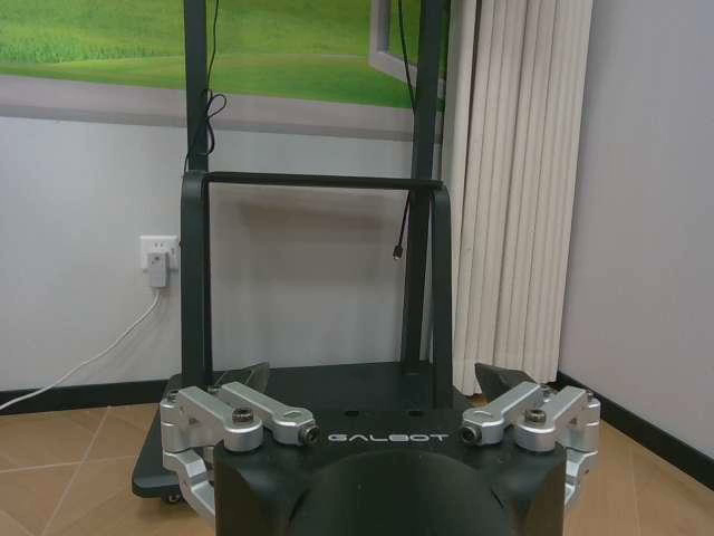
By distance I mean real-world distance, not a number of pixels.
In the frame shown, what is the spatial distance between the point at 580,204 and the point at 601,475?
67.9 centimetres

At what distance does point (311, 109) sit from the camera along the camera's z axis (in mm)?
1100

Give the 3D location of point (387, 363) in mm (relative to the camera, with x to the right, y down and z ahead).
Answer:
(101, 256, 1224)

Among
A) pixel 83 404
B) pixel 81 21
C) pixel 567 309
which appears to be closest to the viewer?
pixel 81 21

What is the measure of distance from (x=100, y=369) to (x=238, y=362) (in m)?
0.335

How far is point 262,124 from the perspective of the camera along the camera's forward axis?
1.077m

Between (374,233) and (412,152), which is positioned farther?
(374,233)

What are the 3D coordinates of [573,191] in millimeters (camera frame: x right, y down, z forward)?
(599, -217, 1172)

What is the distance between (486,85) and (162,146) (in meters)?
0.792

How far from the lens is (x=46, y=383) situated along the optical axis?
3.489 ft

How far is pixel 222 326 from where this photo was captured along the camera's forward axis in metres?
1.148

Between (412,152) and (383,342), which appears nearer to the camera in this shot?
(412,152)

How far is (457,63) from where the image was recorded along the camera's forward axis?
1.051 meters

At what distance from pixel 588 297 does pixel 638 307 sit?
0.146m

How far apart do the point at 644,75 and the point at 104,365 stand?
1.478 meters

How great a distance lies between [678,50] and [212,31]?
1.033 m

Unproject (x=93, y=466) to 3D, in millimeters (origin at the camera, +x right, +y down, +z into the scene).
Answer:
(-524, 394, 881)

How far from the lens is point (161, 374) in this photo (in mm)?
1131

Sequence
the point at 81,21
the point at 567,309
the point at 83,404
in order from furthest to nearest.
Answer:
the point at 567,309 > the point at 83,404 > the point at 81,21

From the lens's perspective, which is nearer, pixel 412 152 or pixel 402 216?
pixel 412 152

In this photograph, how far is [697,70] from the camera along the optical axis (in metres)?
0.902

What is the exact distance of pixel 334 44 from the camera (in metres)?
1.082

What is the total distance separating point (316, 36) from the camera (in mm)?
1067
